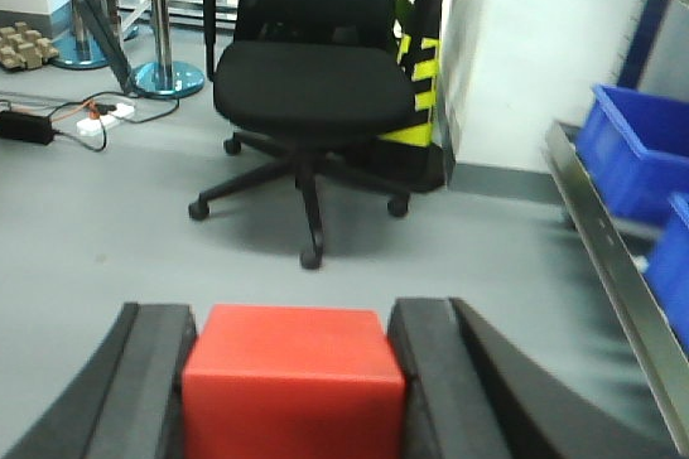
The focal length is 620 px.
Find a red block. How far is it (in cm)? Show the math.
Pixel: (294, 389)
Opposite edges: (183, 400), (403, 400)
Span in pixels = 403 - 183 = 220 px
Real span ~ 3.2 cm
Depth = focal length * real span / span in pixels = 620 * 3.2 / 220 = 9.0 cm
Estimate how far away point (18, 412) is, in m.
1.223
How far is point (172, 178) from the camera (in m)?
1.964
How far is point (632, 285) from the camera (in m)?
1.136
